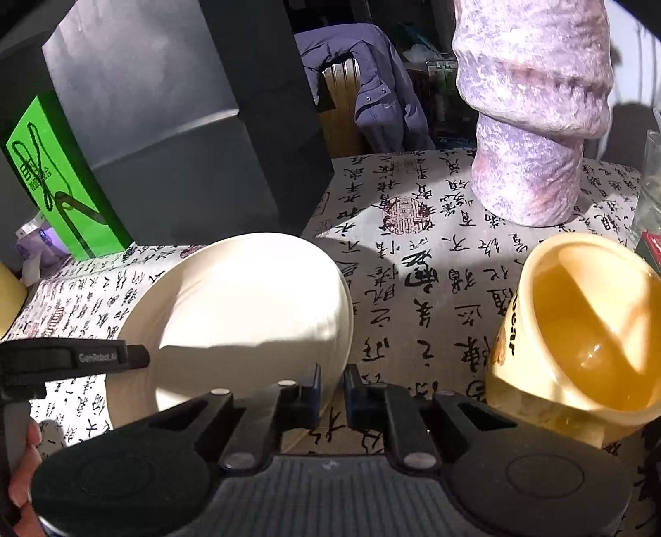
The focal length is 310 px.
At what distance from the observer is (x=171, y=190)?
10.07 inches

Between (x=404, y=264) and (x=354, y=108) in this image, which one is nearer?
(x=404, y=264)

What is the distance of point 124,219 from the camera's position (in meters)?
0.325

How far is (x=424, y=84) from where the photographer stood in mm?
1252

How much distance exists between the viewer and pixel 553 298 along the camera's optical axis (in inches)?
5.40

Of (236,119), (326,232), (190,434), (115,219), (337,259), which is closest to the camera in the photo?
(190,434)

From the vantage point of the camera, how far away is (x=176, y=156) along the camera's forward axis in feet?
0.725

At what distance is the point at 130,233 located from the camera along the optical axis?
1.124 feet

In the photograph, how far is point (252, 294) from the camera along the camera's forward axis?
8.58 inches

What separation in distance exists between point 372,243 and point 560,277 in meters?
0.157

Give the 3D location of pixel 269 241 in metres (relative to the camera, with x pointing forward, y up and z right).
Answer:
(0.218, 0.041, -0.045)

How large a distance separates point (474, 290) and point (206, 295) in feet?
0.655

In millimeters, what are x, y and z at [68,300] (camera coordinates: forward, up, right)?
(337, -3, -396)

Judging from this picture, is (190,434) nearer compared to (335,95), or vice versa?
(190,434)

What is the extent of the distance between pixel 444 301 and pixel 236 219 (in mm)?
190

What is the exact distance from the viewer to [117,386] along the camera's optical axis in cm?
16.7

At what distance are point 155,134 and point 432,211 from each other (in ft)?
0.855

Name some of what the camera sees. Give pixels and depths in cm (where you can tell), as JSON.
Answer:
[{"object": "yellow-lined cream bowl", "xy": [578, 330], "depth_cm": 14.1}, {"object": "glass container", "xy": [652, 186]}]
